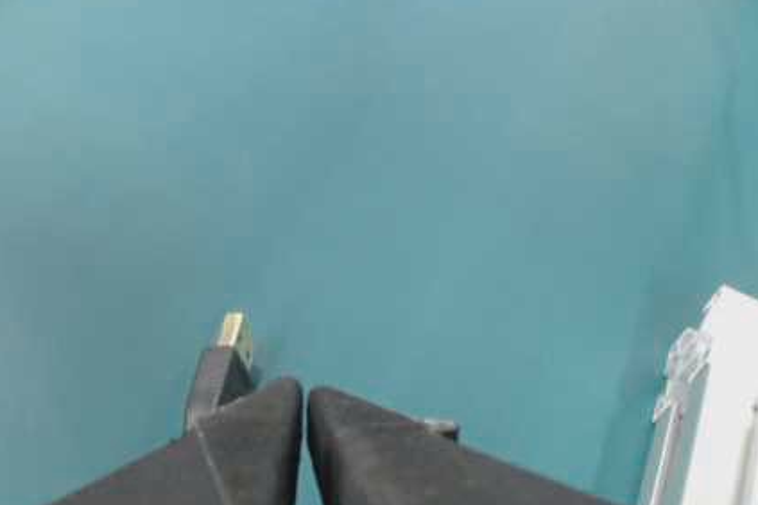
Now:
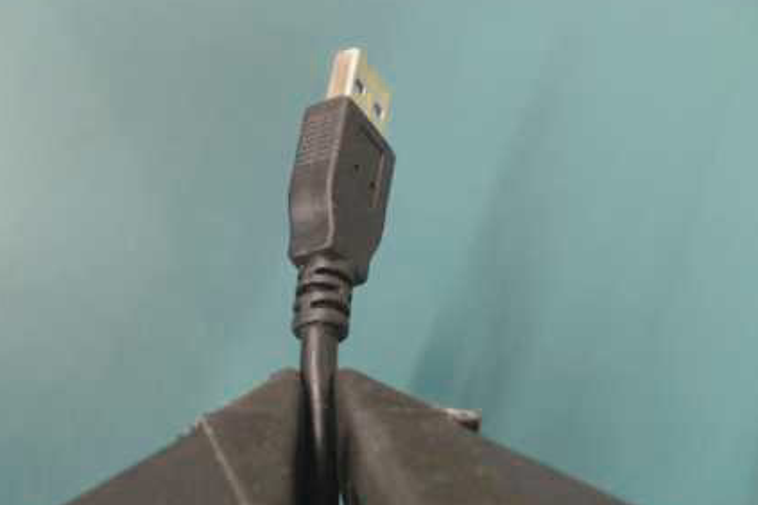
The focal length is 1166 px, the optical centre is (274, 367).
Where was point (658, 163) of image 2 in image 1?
[478, 412]
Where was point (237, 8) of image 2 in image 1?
[136, 259]
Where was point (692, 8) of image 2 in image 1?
[511, 291]
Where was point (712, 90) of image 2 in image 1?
[524, 357]
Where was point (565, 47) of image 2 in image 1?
[406, 313]
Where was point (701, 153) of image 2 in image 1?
[513, 406]
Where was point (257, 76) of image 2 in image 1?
[148, 315]
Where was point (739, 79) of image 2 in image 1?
[546, 350]
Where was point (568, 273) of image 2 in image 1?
hidden
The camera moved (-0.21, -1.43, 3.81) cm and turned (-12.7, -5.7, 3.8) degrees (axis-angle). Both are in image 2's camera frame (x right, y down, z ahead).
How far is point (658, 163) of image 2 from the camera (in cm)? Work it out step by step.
In image 1: (478, 412)
Lens distortion: small
Corrected for the turn = (478, 412) rotated by (12.7, 5.7, -3.8) degrees = (599, 131)
Parallax in x = 599 - 658 = -59 px
Pixels from centre = 599 - 274 = 325 px
Depth = (focal length · move right - pixels from centre · move ahead) / parallax = (1166 · (-0.21) - 325 · 3.81) / (-59) = (-244.86 - 1238.25) / (-59) = -1483.11 / (-59) = 25.1 cm
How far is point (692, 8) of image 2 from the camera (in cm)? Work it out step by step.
In image 1: (511, 291)
Lens distortion: small
Corrected for the turn = (511, 291) rotated by (12.7, 5.7, -3.8) degrees = (633, -4)
Parallax in x = 633 - 692 = -59 px
Pixels from centre = 633 - 274 = 359 px
Depth = (focal length · move right - pixels from centre · move ahead) / parallax = (1166 · (-0.21) - 359 · 3.81) / (-59) = (-244.86 - 1367.79) / (-59) = -1612.65 / (-59) = 27.3 cm
